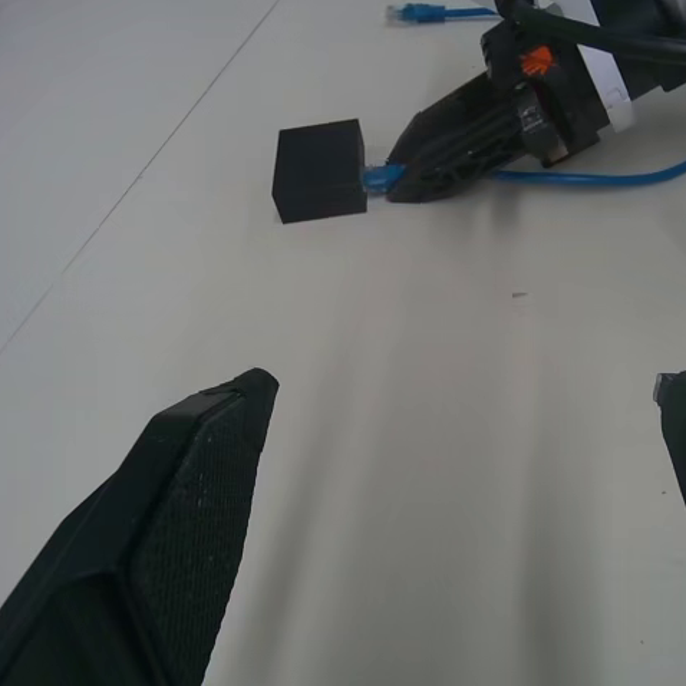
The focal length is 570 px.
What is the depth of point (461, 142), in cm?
25.4
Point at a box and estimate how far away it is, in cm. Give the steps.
Location: (322, 170)
Endpoints: (273, 178), (363, 165)
Span in the image = √((363 - 273)² + (178 - 165)²) = 91 px
Real span ≈ 4.6 cm
Depth = focal length × real span / span in the image = 570 × 4.6 / 91 = 28.8 cm
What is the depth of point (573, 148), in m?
0.244
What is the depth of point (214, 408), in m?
0.081
